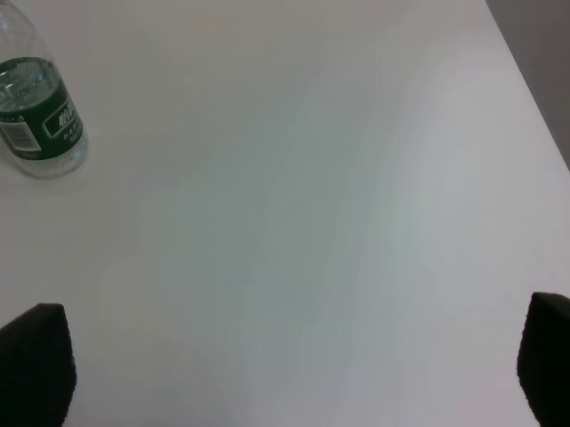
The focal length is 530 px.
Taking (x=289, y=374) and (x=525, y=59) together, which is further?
(x=525, y=59)

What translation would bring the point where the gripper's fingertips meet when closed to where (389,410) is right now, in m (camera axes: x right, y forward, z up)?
(0.060, 0.206, -0.086)

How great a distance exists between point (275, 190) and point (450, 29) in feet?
0.914

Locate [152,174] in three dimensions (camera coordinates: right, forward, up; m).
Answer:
(-0.107, 0.440, 0.034)

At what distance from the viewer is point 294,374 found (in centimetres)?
33.9

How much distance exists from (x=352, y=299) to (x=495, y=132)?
211 mm

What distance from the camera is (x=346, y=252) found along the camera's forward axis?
39.4 centimetres

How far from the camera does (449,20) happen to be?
56.6 centimetres

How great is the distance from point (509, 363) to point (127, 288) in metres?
0.258

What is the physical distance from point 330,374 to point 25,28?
0.303 metres

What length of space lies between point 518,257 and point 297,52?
0.943 feet

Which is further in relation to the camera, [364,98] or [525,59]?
[525,59]

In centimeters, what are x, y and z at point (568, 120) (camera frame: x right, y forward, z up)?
(47.3, 89.8, 16.0)

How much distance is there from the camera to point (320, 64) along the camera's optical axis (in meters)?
0.526

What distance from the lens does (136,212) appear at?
417 mm

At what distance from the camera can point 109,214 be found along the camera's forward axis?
41.5 cm

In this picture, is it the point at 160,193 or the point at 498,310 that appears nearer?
the point at 498,310

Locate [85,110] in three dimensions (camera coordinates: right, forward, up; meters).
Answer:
(-0.177, 0.486, 0.095)

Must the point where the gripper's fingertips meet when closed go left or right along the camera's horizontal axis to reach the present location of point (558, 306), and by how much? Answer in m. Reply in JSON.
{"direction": "right", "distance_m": 0.052}

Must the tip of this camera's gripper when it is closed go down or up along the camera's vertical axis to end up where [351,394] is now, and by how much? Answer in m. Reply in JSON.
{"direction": "down", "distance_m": 0.079}

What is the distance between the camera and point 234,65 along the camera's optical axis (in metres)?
0.526

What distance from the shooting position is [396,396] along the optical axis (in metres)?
0.331

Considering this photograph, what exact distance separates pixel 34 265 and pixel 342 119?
0.907 ft

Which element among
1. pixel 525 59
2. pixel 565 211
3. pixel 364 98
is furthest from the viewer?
pixel 525 59

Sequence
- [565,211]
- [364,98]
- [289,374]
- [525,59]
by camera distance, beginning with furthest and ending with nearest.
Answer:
[525,59] → [364,98] → [565,211] → [289,374]

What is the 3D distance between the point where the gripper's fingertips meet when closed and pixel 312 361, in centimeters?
23.4

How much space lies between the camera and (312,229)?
0.407 m
